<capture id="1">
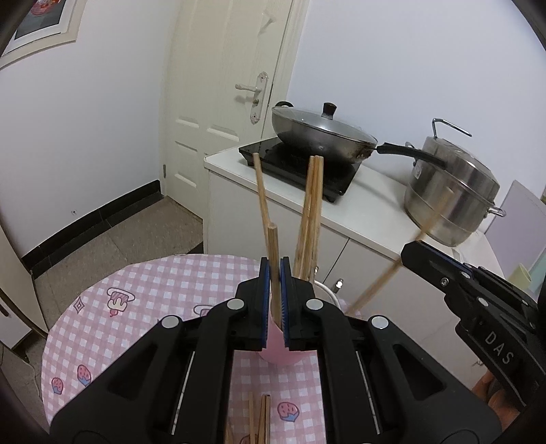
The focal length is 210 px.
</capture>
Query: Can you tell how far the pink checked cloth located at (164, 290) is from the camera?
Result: Roughly 27.6cm.
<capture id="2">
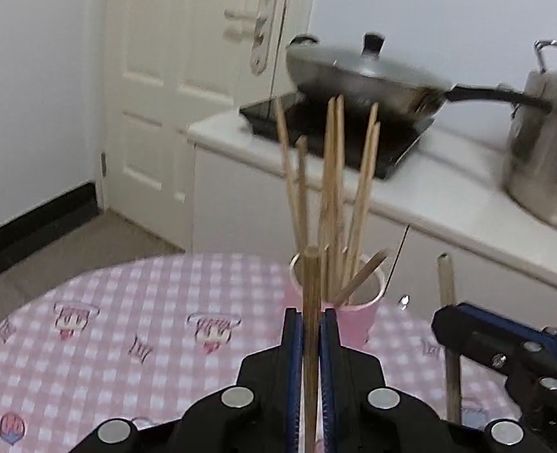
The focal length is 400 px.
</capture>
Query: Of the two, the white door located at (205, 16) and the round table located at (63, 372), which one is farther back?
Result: The white door is more distant.
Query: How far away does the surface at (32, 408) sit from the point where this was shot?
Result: It's about 27.3cm away.
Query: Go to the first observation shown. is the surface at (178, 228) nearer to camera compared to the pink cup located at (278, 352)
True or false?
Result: False
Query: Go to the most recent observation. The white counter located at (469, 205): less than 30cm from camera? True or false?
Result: False
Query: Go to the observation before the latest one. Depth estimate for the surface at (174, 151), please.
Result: 132.0cm or so.
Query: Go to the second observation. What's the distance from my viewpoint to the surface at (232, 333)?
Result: That's 38.9cm.
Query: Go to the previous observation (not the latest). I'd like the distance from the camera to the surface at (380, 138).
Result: The surface at (380, 138) sits about 70.0cm away.
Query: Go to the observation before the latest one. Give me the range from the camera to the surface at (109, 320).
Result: It's roughly 20.2cm from the lens.
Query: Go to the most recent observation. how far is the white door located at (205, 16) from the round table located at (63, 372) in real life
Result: Somewhere around 109.9cm.
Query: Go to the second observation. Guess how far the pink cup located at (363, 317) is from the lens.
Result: It's roughly 29.7cm from the lens.
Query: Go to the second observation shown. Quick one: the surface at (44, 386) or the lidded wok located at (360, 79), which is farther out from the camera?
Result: The lidded wok located at (360, 79) is more distant.
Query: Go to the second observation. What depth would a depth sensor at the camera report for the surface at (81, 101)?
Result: The surface at (81, 101) sits about 149.3cm away.
